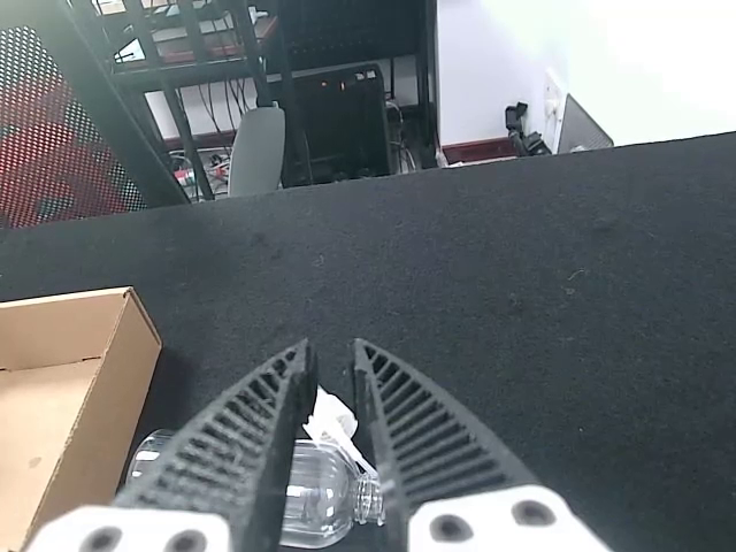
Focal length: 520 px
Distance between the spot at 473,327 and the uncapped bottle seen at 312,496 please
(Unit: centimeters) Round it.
The distance is about 14 cm.

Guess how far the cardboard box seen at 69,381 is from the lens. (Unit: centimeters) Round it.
Maybe 31 cm.

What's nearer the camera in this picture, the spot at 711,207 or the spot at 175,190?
The spot at 711,207 is nearer.

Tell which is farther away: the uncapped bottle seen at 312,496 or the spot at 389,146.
The spot at 389,146, I'd say.

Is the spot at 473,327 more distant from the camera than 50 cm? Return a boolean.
false

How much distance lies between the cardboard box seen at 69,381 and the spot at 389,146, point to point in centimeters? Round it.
129 cm

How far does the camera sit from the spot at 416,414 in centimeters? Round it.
Looks like 11 cm.

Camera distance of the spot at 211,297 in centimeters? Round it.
About 35 cm.

